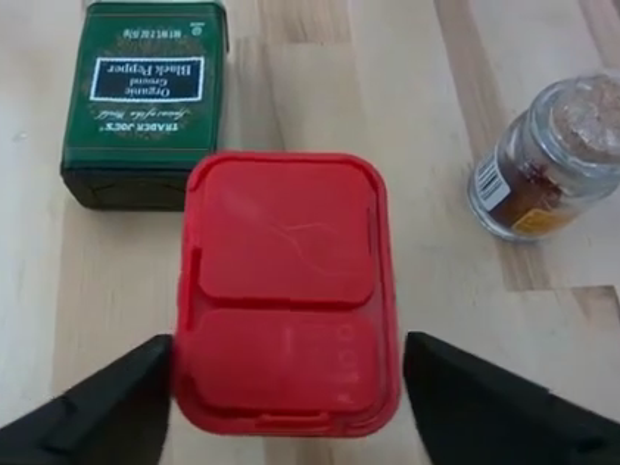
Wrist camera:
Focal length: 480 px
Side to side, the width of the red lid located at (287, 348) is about 1.8 in.
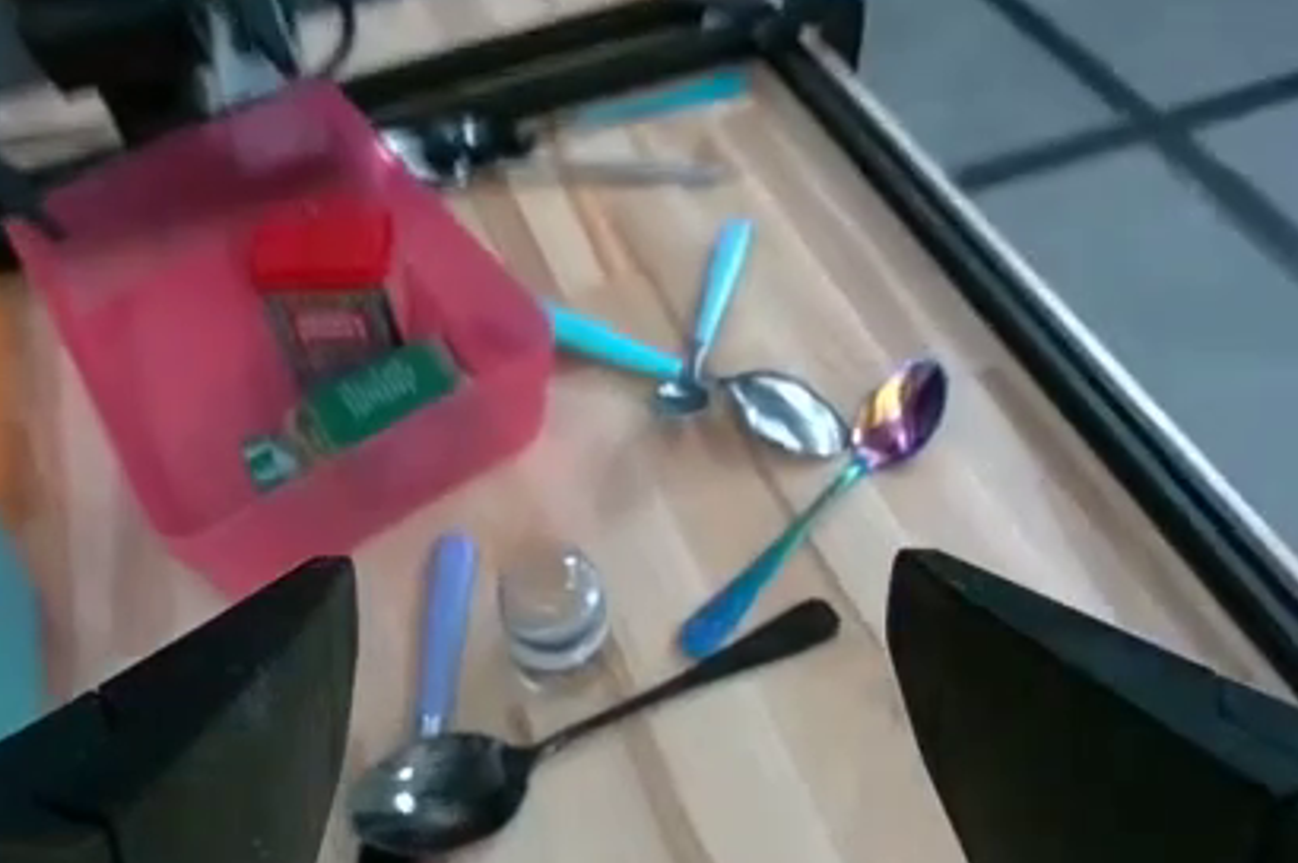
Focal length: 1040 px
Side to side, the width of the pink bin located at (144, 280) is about 7.8 in.
